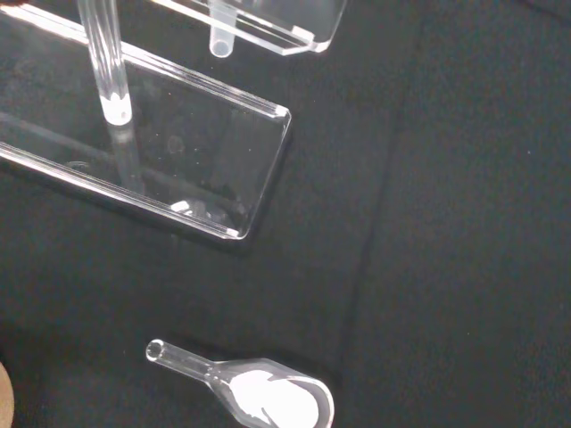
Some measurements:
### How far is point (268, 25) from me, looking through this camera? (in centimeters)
About 16.1 centimeters

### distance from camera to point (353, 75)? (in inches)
About 15.2 inches

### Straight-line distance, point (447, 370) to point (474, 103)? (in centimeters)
About 19.2 centimeters

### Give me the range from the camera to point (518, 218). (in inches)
About 14.8 inches

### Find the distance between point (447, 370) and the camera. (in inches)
About 13.1 inches

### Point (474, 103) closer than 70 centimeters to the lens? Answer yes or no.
Yes

